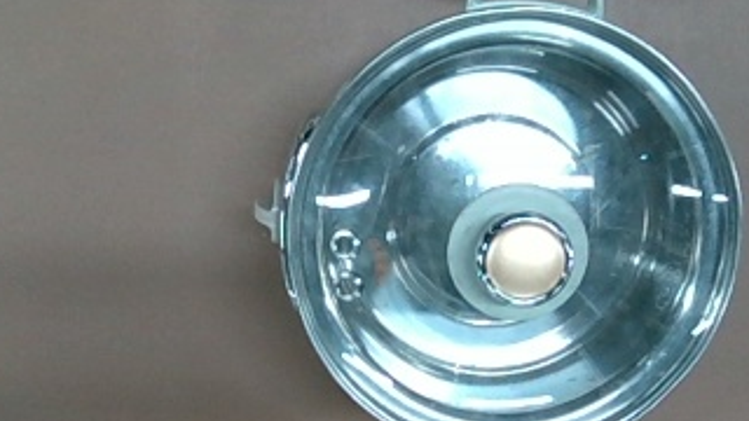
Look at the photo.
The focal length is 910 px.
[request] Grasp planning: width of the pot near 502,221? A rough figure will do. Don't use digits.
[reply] twenty-four centimetres
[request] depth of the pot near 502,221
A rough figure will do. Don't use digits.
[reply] forty-four centimetres
